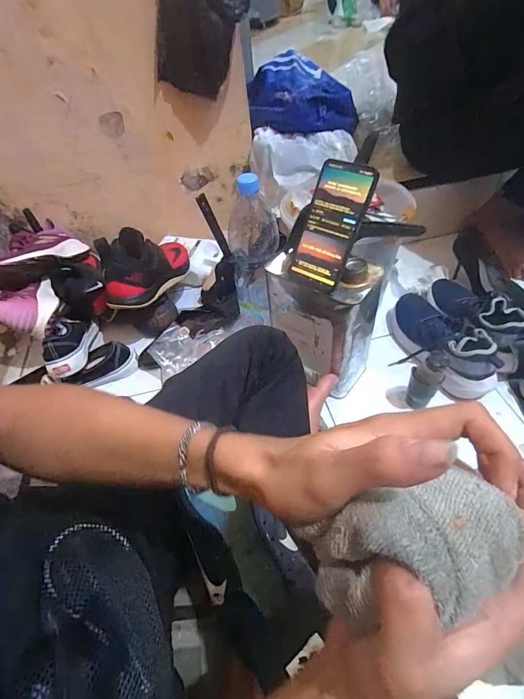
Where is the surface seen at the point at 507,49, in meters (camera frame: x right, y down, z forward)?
(0.479, -0.584, 0.696)

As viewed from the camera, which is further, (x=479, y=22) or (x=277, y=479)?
(x=479, y=22)

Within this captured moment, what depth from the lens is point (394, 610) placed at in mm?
139

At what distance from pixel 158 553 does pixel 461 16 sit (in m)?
1.021

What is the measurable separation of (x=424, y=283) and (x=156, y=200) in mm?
680

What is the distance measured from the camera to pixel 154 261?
692mm

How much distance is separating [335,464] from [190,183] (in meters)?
0.886

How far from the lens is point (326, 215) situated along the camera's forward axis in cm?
49.3

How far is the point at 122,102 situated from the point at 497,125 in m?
0.819

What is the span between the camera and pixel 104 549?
338 mm

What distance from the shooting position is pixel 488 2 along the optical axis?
2.100 feet

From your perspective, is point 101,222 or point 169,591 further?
point 101,222

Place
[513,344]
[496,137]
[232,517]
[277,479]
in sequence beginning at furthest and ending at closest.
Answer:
[496,137] → [513,344] → [232,517] → [277,479]

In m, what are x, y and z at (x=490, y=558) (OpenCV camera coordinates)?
(0.097, 0.089, 0.152)

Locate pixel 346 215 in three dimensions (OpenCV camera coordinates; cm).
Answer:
(11.3, -18.1, 47.9)

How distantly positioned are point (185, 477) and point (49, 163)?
82.3 centimetres

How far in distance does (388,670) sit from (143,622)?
10.19 inches

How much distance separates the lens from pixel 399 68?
79.1 cm

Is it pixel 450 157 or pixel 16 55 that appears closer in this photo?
pixel 16 55

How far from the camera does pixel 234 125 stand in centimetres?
81.1

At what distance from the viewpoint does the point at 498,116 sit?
79.3cm

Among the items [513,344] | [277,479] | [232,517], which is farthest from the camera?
[513,344]

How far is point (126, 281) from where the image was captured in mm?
665
